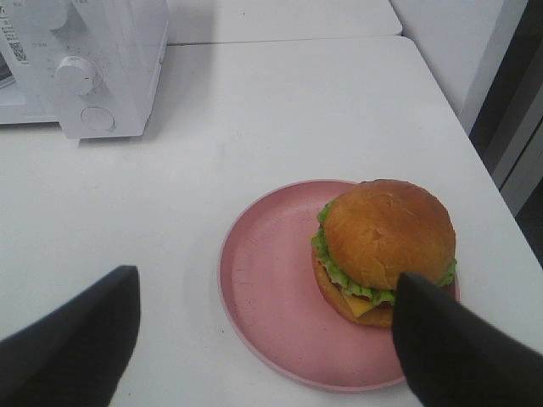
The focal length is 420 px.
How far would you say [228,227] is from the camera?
443 millimetres

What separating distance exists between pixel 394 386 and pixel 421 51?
52.0cm

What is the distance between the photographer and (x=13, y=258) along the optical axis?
1.399 ft

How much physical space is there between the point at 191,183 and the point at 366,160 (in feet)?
0.68

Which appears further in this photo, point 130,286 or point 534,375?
point 130,286

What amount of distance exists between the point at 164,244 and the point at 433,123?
0.37 metres

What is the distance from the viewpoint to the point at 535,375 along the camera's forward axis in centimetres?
7.2

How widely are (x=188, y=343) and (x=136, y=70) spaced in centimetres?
31.2

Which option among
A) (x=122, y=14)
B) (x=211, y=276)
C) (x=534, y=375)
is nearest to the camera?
(x=534, y=375)

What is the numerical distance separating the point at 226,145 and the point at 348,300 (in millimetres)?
266

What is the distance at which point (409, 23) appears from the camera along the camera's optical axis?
0.70 m

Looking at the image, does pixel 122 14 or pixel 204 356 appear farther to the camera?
pixel 122 14

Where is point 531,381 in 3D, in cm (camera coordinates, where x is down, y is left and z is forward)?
(3.2, -4.3, 7.0)

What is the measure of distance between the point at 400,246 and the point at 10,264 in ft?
1.21

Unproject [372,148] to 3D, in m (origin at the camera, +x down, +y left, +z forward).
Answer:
(-0.048, -0.123, 0.517)

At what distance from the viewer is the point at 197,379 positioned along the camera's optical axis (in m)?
0.34

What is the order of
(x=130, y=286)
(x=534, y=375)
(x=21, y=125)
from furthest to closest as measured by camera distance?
(x=21, y=125)
(x=130, y=286)
(x=534, y=375)

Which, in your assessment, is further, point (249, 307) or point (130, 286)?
point (249, 307)

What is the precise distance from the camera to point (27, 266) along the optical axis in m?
0.42

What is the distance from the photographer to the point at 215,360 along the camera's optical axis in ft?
1.16

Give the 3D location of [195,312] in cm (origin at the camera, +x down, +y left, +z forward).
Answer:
(11.2, 6.8, 38.1)

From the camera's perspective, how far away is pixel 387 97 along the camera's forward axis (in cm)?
58.4

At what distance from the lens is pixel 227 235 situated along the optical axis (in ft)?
1.32
